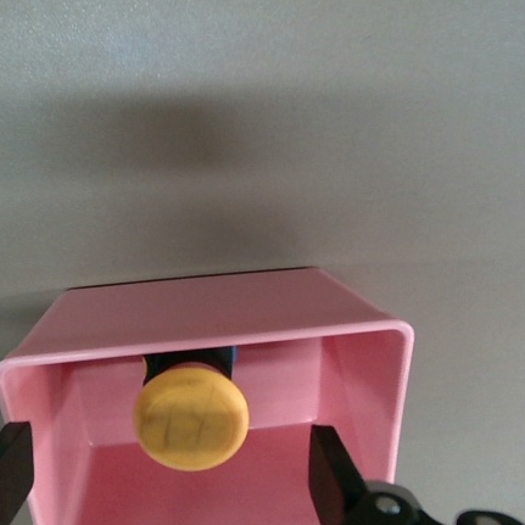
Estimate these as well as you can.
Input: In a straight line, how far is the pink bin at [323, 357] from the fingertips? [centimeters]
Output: roughly 10.8 cm
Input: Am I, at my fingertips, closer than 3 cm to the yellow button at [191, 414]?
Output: yes
